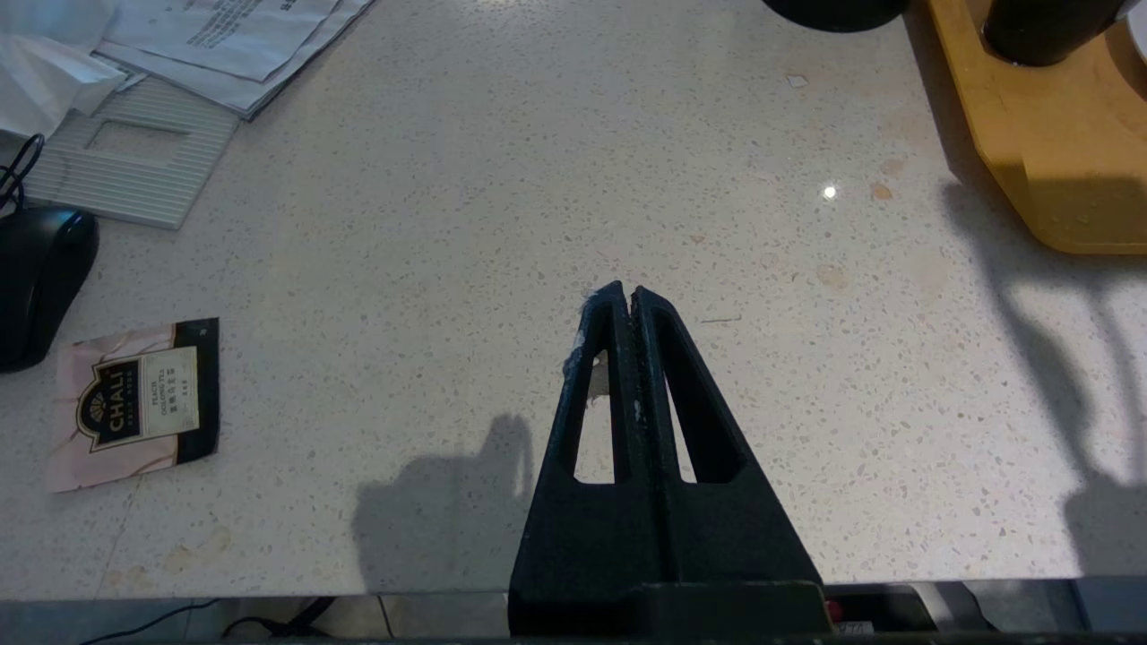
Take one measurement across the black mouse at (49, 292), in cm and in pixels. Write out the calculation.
Physical size ~ 9.5 cm
Edges: (49, 207), (49, 348)
Size in the image = 348 - 207 = 141 px
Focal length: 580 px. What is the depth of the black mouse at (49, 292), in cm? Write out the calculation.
Distance = focal length * physical size / size in the image = 580 * 9.5 / 141 = 39.1 cm
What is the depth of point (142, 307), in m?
0.375
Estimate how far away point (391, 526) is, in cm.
31.5
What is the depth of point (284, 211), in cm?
39.9
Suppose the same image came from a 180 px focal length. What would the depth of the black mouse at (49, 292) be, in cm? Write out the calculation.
Distance = focal length * physical size / size in the image = 180 * 9.5 / 141 = 12.1 cm
